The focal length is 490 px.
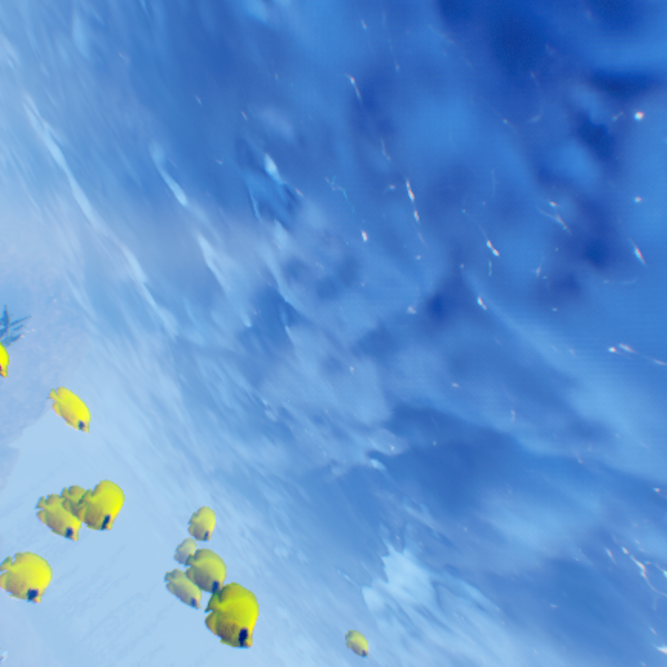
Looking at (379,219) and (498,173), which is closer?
(498,173)

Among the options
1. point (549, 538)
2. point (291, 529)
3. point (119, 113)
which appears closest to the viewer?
point (549, 538)

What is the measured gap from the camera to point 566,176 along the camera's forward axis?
272 inches

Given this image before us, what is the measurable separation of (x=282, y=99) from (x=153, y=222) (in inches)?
303

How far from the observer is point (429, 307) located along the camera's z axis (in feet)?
31.3

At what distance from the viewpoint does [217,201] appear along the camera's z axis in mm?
12492

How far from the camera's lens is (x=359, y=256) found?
10118 mm

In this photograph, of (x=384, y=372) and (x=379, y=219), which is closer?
(x=379, y=219)

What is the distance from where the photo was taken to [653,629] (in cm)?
968

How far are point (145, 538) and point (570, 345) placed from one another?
79430 millimetres

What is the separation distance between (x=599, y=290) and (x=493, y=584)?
29.4 ft

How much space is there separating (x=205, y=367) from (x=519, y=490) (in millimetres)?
12289

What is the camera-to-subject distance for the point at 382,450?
515 inches

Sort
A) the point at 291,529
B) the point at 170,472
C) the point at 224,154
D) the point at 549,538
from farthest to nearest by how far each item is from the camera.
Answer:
the point at 170,472
the point at 291,529
the point at 224,154
the point at 549,538

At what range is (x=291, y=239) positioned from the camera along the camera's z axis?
37.0 feet

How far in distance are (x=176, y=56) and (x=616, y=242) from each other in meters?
9.31

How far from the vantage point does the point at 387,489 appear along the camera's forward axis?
13926 mm

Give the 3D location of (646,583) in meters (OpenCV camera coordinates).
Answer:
(5.76, 4.67, 9.25)

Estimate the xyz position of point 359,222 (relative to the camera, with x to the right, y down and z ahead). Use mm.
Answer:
(440, -2040, 9681)

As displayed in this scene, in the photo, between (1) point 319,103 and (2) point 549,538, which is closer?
(1) point 319,103

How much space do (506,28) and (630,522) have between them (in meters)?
7.98

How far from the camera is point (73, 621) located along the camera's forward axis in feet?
161

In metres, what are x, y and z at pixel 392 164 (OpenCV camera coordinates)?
(0.91, -2.73, 8.58)
